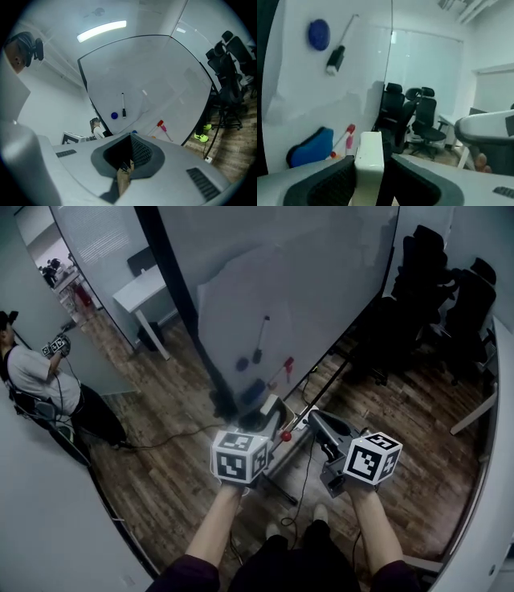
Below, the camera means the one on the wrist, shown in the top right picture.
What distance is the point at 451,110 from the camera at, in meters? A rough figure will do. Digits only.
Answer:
2.52
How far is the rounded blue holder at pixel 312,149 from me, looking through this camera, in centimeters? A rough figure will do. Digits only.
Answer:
11
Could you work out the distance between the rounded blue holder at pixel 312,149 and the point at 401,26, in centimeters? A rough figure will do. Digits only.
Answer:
279
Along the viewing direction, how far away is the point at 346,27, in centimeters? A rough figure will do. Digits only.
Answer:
15
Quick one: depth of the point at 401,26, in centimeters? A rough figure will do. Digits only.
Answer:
231
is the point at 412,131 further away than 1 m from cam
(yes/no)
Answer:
yes
